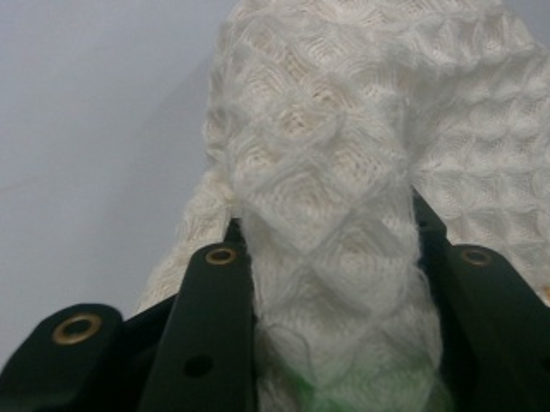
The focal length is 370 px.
<question>Tell me how far into the scene point <160, 131> sits, measured from the camera.</question>
<answer>around 140 mm</answer>
<question>Find the cloth and give the pixel.</question>
<answer><330, 258></answer>
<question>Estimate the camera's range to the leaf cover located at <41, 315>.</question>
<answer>leaf cover not visible</answer>
